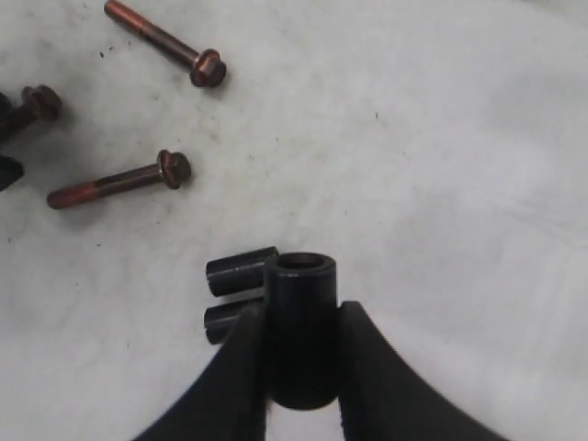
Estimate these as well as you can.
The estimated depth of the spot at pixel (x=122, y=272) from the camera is 23.1 cm.
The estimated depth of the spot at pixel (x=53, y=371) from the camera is 23.0 cm.
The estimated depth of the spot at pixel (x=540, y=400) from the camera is 20.6 cm.
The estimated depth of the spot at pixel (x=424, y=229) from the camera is 21.8 cm.
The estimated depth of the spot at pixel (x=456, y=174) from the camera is 21.9 cm.
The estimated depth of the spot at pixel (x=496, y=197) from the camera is 21.6 cm.
